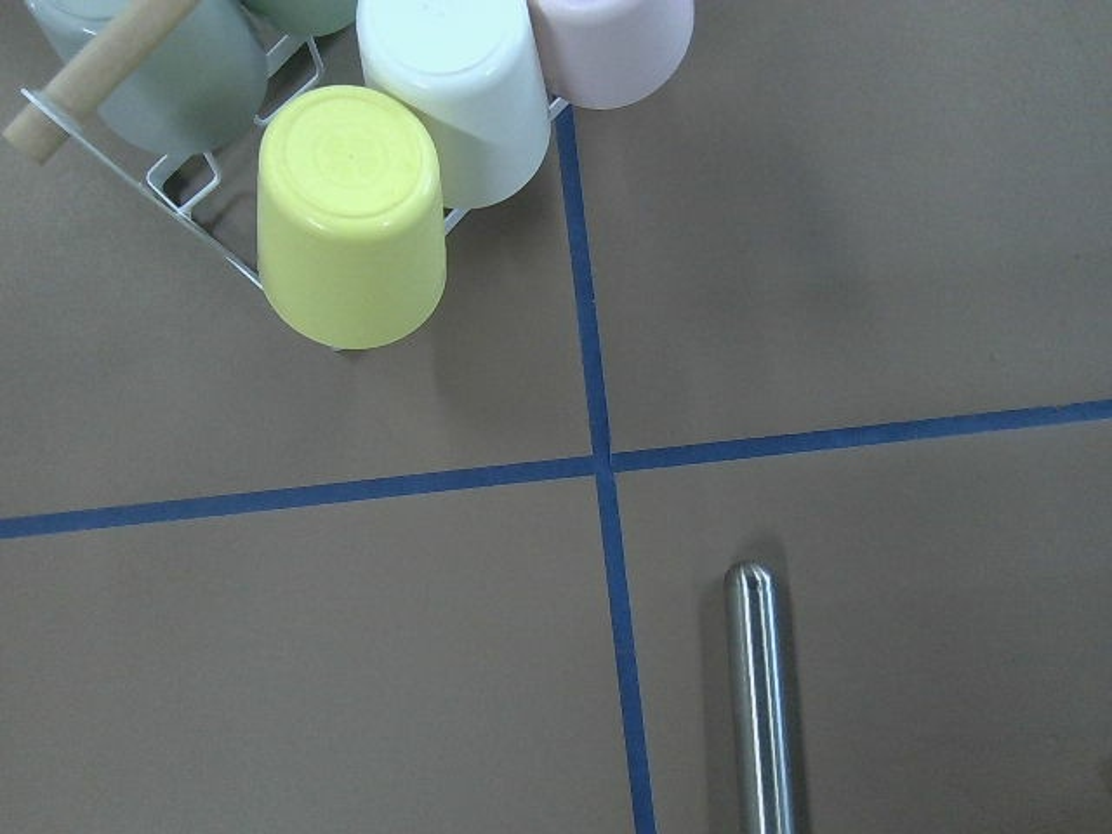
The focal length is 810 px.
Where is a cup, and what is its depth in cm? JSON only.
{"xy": [353, 259], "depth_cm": 26.8}
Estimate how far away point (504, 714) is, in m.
0.396
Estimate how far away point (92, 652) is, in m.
0.398
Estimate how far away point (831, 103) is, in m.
0.426
